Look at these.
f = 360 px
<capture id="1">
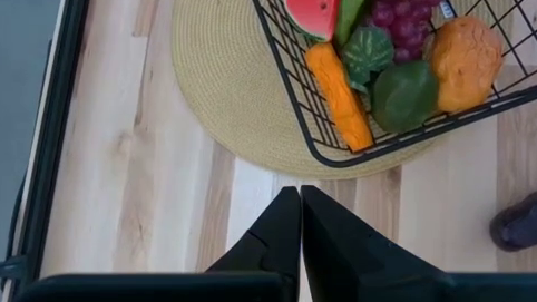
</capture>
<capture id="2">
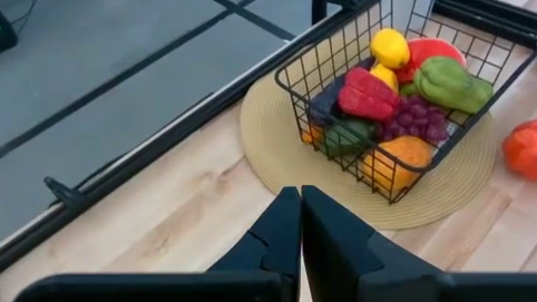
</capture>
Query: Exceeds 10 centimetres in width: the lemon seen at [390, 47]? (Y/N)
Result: N
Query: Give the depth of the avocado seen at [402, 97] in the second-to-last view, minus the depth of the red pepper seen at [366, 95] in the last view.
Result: -13.8 centimetres
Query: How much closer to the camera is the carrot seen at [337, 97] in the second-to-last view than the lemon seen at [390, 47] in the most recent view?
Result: 16.7 centimetres
